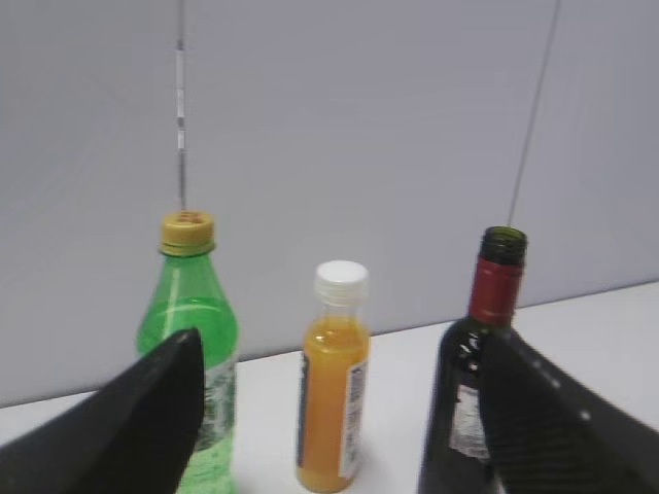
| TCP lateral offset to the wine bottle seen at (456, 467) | right by 8.1 cm |
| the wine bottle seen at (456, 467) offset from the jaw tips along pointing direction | 16.5 cm |
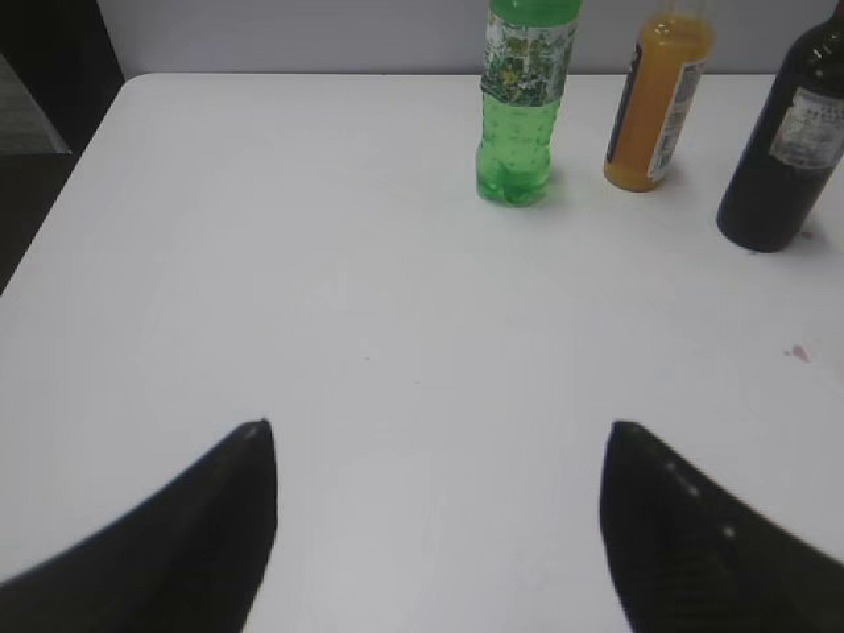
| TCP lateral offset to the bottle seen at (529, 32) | right by 6.5 cm |
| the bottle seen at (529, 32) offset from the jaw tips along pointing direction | 36.4 cm |
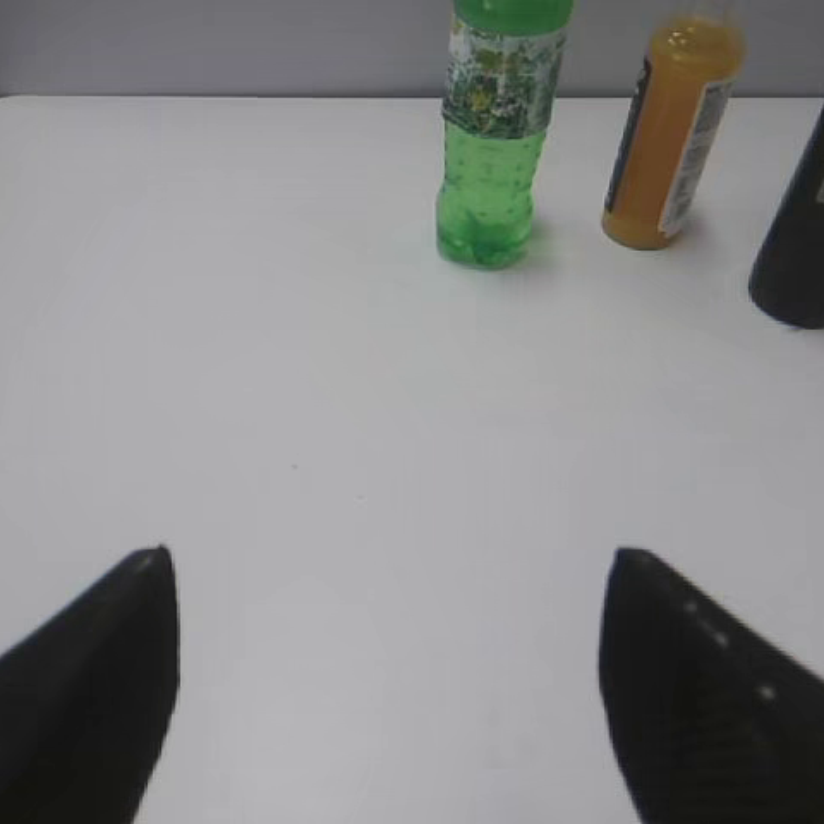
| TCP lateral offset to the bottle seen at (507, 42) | right by 6.5 cm |
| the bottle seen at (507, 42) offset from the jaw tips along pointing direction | 36.4 cm |
